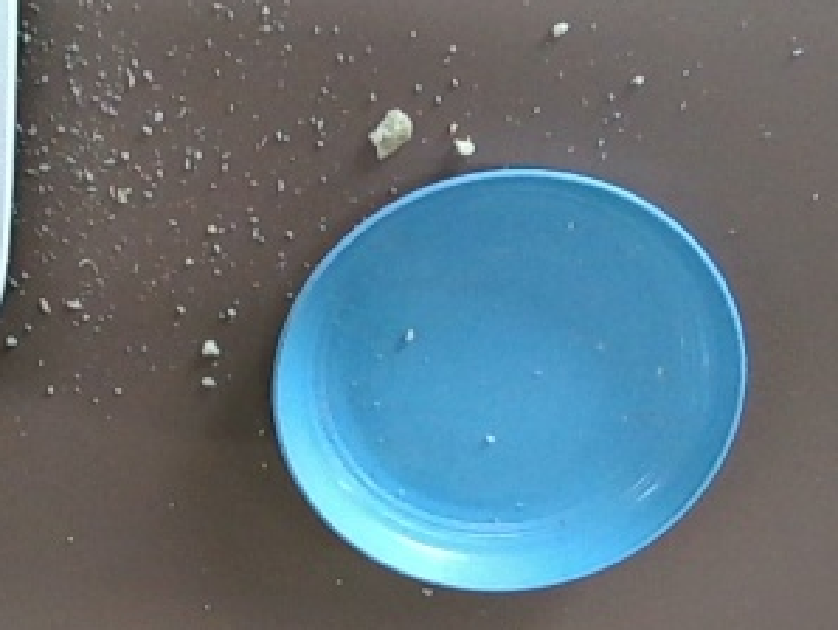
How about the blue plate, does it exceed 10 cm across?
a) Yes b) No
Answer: a
